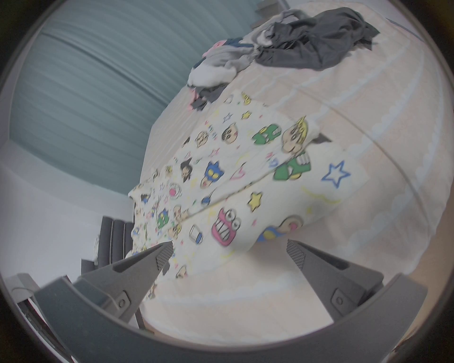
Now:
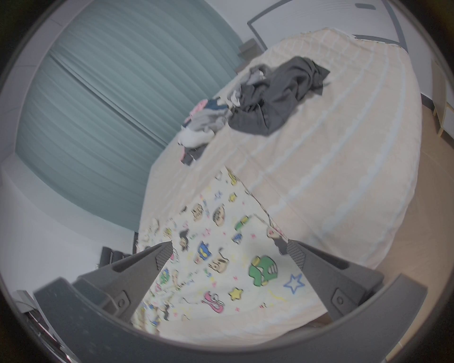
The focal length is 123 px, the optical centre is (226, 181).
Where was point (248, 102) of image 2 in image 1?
[285, 39]
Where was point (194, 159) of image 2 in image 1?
[209, 101]
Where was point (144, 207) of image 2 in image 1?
[144, 168]
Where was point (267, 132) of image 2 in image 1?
[319, 66]
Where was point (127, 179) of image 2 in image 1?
[127, 142]
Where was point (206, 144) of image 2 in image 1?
[226, 83]
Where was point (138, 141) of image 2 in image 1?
[138, 99]
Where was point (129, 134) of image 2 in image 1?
[128, 92]
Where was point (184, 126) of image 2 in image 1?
[197, 65]
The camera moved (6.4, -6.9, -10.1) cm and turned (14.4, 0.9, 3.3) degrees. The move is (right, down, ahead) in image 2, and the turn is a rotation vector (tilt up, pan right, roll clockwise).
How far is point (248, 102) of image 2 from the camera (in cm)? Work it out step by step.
Match in image 1: (285, 39)
Lens distortion: too large to triangulate
Depth by eye: about 40.3 cm
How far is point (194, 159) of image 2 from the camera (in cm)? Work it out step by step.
Match in image 1: (209, 101)
Lens distortion: too large to triangulate
Depth by eye: about 52.8 cm
